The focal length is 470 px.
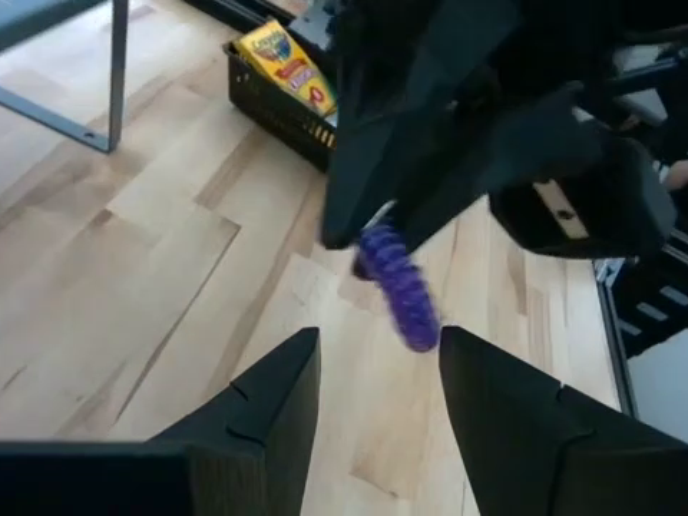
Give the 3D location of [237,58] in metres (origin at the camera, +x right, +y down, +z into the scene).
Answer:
(-0.095, -0.177, 0.409)

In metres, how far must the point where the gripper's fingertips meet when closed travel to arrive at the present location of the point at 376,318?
0.248

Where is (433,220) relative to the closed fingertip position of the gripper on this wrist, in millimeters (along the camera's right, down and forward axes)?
(15, -30, 17)

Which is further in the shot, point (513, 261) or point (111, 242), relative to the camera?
point (513, 261)

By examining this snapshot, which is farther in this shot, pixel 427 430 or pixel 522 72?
pixel 427 430

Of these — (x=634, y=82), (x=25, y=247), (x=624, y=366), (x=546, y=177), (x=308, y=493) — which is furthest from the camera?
(x=634, y=82)

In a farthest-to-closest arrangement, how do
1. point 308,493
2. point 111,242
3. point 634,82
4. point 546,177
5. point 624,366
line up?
1. point 634,82
2. point 624,366
3. point 111,242
4. point 308,493
5. point 546,177

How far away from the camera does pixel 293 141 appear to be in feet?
1.424

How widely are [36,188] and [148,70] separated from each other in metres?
0.179

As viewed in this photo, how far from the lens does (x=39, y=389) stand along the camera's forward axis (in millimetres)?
235

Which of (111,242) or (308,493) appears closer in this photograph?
(308,493)

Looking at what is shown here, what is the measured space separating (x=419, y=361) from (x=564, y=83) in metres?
0.238

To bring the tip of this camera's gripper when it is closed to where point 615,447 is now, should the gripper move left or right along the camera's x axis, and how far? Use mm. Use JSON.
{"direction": "right", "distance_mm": 24}

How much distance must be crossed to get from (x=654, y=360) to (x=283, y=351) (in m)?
2.244

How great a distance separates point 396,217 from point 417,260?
29.5 centimetres

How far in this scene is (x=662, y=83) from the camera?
18.98 inches

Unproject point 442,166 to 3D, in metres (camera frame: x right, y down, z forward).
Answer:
(0.028, -0.026, 0.134)

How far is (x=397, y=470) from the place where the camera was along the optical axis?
28.6cm

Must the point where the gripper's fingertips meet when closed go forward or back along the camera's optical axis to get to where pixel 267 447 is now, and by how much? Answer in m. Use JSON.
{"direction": "back", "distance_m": 0.052}

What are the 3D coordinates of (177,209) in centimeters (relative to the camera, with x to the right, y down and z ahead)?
(-12.4, -3.6, 34.3)

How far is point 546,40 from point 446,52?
46mm

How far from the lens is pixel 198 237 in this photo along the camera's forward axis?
0.335 metres

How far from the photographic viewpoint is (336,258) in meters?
0.378

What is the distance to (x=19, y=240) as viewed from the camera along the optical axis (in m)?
0.279

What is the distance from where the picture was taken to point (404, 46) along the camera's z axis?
13.4 centimetres

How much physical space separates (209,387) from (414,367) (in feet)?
0.488

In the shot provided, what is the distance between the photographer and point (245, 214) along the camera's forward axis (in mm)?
368
